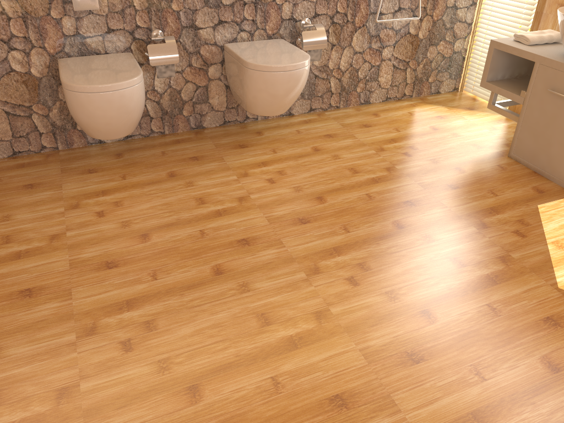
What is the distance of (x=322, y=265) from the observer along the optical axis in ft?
6.33

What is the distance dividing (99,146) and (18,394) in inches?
66.3

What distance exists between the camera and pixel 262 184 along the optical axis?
2.46 m

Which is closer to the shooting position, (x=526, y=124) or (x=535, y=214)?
(x=535, y=214)

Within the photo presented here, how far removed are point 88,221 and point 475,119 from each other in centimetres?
248

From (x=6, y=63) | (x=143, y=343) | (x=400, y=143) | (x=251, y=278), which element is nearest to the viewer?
(x=143, y=343)

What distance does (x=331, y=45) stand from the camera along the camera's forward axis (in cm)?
306

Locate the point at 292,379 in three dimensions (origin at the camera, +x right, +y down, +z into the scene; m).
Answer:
(0.03, 0.51, 1.47)

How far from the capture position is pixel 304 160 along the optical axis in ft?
8.84

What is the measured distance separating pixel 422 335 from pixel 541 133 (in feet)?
4.93

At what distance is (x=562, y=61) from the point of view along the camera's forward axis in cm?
235

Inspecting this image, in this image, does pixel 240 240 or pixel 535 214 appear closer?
pixel 240 240

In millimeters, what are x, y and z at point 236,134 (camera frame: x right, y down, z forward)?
(-280, -472, 2979)

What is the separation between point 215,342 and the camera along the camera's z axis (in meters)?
1.59

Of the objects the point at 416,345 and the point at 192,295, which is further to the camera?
the point at 192,295

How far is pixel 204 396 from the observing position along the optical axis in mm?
1419

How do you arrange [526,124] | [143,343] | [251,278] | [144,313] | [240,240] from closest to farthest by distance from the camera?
[143,343] < [144,313] < [251,278] < [240,240] < [526,124]

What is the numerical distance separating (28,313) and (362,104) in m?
2.47

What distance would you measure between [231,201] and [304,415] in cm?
118

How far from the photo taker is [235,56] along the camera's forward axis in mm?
2627

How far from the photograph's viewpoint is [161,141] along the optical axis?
2871 mm

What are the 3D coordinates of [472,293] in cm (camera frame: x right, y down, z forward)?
(71, 30, 181)

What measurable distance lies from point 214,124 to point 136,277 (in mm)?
1418
